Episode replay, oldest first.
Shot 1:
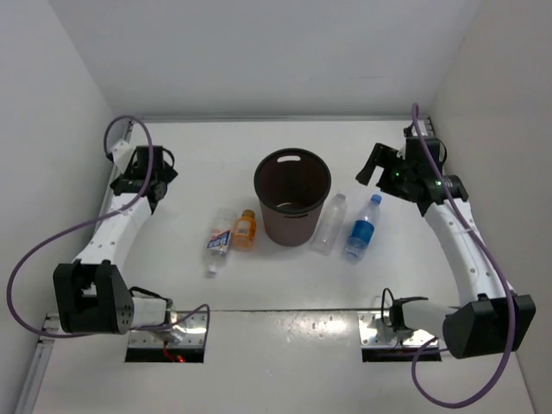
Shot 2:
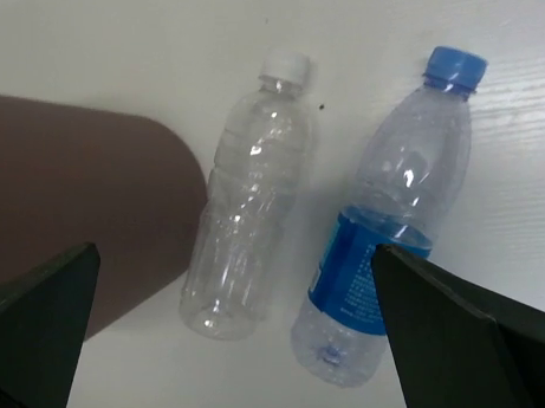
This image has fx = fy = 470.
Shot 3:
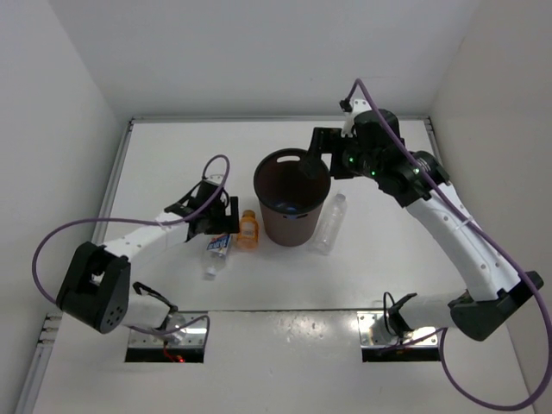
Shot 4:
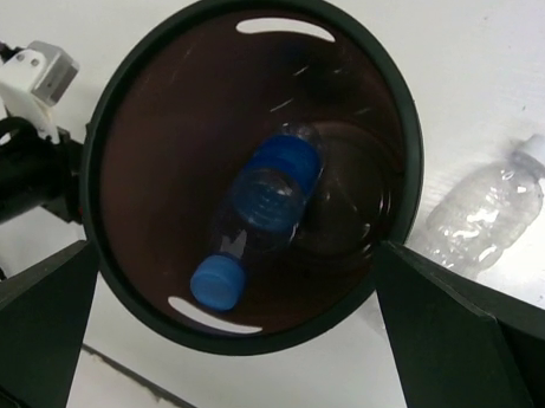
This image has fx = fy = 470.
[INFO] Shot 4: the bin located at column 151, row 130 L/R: left
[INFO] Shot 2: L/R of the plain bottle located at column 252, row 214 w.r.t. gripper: right
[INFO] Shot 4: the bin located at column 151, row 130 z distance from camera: 31 cm
